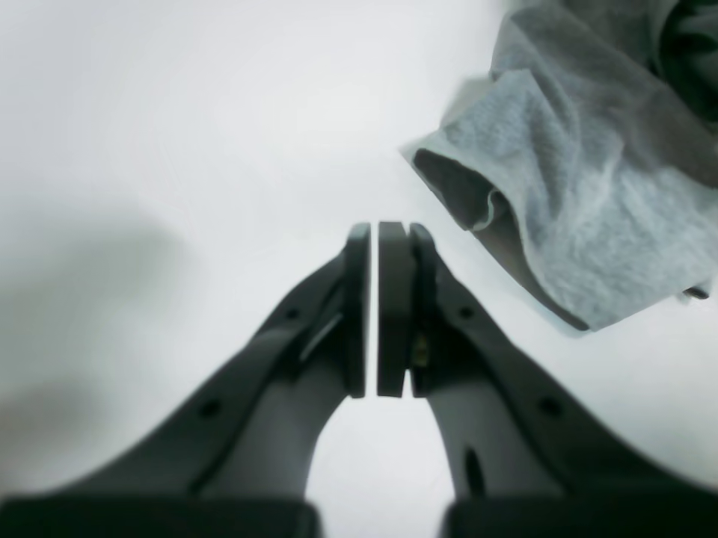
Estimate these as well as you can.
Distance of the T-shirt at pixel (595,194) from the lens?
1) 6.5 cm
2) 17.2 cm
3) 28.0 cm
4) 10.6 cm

3)

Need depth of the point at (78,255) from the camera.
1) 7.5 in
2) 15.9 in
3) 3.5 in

1)

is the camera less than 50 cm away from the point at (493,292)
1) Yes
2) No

1)

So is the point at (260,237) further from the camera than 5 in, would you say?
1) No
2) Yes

2)

